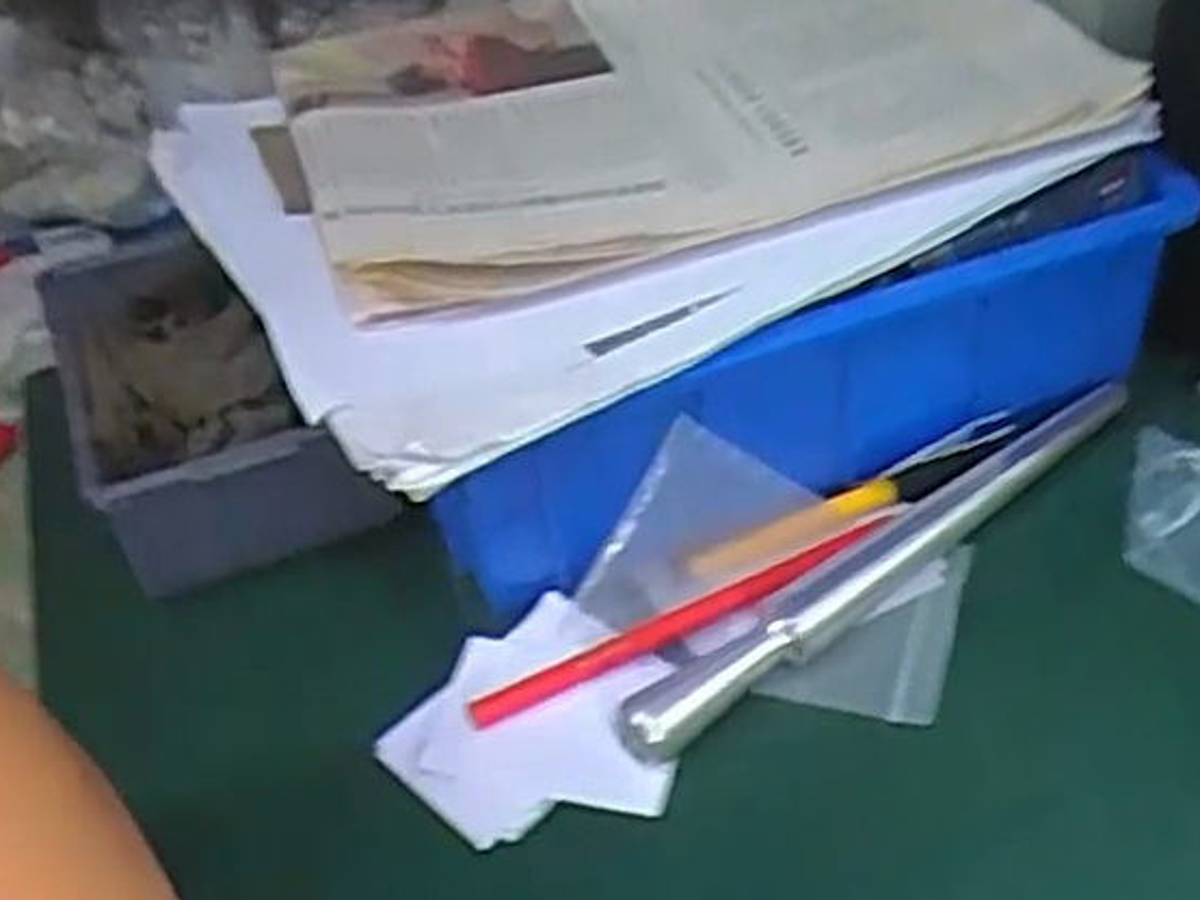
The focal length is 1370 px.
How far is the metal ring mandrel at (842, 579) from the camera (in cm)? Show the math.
Edge pixels: (627, 749), (1124, 383)
True size ~ 21.2 cm
Size in the image = sqrt((1124 - 627)**2 + (749 - 383)**2) = 617 px
Distance = focal length * true size / size in the image = 1370 * 21.2 / 617 = 47.1 cm
